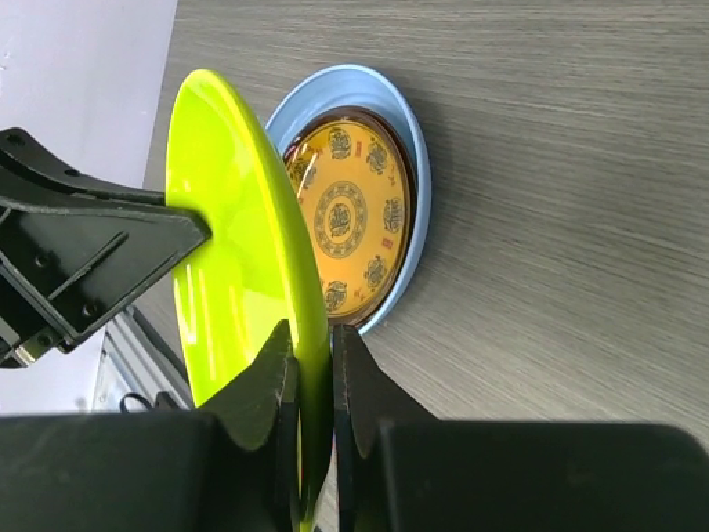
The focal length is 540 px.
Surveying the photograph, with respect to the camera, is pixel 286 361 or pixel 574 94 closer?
pixel 286 361

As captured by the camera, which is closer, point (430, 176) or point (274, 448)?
point (274, 448)

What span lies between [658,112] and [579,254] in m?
0.074

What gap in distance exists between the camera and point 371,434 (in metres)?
0.072

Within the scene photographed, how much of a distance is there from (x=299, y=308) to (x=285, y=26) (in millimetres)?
428

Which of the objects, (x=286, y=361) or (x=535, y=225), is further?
(x=535, y=225)

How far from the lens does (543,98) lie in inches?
11.54

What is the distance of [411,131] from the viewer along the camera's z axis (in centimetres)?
32.1

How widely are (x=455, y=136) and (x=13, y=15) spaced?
0.530 m

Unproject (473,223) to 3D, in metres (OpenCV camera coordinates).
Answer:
(0.070, -0.025, 0.323)

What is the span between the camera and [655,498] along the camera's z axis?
3.2cm

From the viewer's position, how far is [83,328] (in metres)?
0.235

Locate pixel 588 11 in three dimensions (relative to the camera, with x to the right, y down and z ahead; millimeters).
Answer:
(118, -128, 277)

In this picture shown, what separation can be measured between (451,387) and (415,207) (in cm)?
11.0

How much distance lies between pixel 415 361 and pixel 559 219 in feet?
0.418

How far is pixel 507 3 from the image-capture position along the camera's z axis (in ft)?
1.020

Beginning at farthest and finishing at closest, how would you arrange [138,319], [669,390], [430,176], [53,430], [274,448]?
[138,319] → [430,176] → [669,390] → [274,448] → [53,430]

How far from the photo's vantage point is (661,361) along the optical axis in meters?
0.246

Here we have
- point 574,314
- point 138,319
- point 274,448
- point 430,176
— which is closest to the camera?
point 274,448

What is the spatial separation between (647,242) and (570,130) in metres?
0.070

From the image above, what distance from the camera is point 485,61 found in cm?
32.0

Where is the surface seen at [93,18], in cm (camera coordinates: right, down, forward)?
(-30.6, -29.0, 61.7)

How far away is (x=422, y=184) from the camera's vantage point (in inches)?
12.37
